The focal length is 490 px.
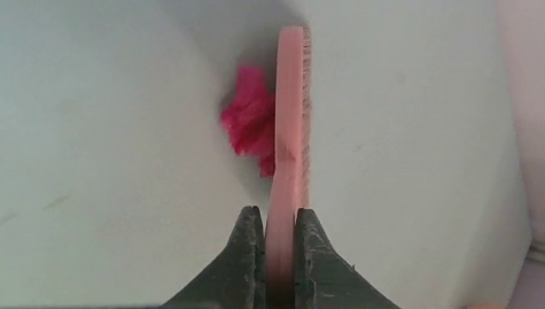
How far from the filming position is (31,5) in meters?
0.172

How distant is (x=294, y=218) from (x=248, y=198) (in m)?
0.144

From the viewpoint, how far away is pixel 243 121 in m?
0.246

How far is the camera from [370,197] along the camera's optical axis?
372mm

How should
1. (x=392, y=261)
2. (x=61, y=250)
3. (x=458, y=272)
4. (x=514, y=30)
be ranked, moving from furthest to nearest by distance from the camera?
(x=458, y=272)
(x=514, y=30)
(x=392, y=261)
(x=61, y=250)

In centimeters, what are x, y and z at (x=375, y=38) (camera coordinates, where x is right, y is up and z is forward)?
(7.1, 7.9, 33.6)

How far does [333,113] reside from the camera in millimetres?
316

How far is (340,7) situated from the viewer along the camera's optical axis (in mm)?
301

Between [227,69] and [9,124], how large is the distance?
4.04 inches

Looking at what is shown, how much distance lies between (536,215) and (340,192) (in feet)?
1.884

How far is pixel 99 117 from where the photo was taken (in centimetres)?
19.9

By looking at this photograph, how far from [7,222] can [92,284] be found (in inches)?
1.86

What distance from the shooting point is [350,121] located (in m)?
0.333

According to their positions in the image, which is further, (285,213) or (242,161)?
(242,161)

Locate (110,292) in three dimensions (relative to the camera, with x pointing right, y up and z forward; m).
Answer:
(-0.071, -0.060, 0.218)

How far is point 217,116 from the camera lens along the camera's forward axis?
0.244m

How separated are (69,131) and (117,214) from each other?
0.042 m

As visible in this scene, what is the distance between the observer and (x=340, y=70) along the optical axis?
31.3 cm

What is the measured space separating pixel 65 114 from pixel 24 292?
69mm

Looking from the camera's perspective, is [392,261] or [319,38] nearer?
[319,38]

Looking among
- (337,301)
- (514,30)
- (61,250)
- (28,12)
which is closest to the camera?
(337,301)

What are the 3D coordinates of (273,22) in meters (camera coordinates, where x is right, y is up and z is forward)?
(0.001, 0.069, 0.260)
